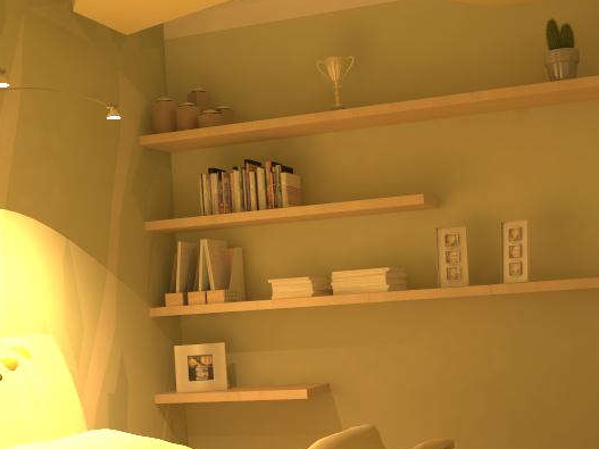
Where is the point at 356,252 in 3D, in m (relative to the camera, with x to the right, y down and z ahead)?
(0.26, 0.13, 4.64)

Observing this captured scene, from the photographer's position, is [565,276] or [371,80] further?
[371,80]

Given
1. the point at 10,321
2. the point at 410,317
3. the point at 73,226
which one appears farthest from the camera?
the point at 410,317

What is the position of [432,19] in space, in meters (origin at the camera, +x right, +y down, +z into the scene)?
(0.60, -0.92, 4.57)

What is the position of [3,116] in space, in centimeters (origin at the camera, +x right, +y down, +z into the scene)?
(-110, -40, 379)

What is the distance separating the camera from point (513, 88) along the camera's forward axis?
4.12m

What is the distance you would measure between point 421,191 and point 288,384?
1.10 m

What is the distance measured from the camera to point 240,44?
4.90 m

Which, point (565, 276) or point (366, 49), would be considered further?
point (366, 49)

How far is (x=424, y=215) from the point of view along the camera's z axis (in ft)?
14.9

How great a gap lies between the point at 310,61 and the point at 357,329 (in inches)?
50.0

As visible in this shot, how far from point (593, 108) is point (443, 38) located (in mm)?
742

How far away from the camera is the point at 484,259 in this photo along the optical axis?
442 cm

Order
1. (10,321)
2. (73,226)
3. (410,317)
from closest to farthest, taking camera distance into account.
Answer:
(10,321)
(73,226)
(410,317)

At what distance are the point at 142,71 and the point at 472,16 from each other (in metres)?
1.55

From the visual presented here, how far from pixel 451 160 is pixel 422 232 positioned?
346 millimetres

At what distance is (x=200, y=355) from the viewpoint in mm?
4646

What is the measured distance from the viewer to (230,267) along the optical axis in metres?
4.80

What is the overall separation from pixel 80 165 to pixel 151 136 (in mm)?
544

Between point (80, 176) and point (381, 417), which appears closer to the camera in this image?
point (80, 176)

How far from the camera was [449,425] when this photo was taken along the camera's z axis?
444cm

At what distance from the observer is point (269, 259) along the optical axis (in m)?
4.79

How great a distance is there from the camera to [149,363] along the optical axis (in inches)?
182
